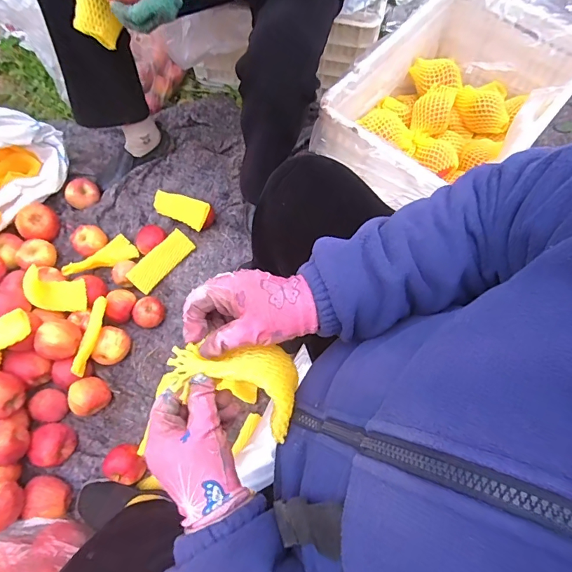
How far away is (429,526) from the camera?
177mm

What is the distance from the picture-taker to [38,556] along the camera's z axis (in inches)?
26.58

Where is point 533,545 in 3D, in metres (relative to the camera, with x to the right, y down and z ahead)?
(0.090, 0.094, 0.149)

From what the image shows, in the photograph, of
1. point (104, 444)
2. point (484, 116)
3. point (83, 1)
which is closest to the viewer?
point (83, 1)

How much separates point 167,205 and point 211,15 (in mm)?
416

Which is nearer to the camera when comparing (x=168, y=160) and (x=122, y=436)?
(x=122, y=436)

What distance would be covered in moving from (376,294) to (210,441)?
180 millimetres

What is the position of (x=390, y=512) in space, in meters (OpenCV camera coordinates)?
(0.050, 0.108, 0.196)

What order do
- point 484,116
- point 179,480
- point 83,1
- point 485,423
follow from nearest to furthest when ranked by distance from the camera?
point 485,423
point 179,480
point 83,1
point 484,116

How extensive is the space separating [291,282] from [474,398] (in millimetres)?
198

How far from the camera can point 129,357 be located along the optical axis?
0.871 meters

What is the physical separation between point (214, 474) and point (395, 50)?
86.6 cm

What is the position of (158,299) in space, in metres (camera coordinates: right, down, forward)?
(-0.282, 0.030, 0.903)

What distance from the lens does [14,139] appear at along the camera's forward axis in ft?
2.822

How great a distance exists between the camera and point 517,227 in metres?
0.288

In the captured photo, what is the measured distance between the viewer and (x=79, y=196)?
0.990 metres

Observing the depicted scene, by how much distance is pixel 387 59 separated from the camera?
2.743ft

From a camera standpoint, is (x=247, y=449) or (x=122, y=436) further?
(x=122, y=436)

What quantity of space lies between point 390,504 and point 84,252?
90.9 cm

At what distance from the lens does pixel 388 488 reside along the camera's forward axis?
201 millimetres

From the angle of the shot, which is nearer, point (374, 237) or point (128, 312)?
point (374, 237)

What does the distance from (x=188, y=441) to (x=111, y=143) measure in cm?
96.8

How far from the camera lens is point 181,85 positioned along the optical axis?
3.725ft
